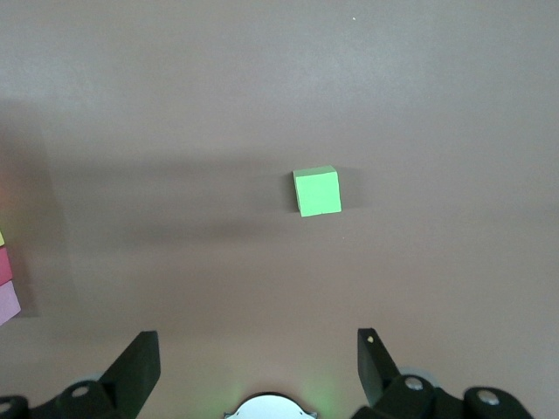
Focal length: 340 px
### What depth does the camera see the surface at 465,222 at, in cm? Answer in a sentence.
The range from the camera to the surface at 465,222 is 55.3 cm.

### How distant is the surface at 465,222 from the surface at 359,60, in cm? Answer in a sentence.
The distance of the surface at 359,60 from the surface at 465,222 is about 31.0 cm.

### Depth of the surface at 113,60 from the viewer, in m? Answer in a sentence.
The range from the camera to the surface at 113,60 is 0.488 m.

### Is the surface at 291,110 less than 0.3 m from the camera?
no

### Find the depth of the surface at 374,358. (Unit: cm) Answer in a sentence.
From the lens, the surface at 374,358 is about 12.2 cm away.

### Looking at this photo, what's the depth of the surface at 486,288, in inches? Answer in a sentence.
The surface at 486,288 appears at a camera distance of 23.2 in.

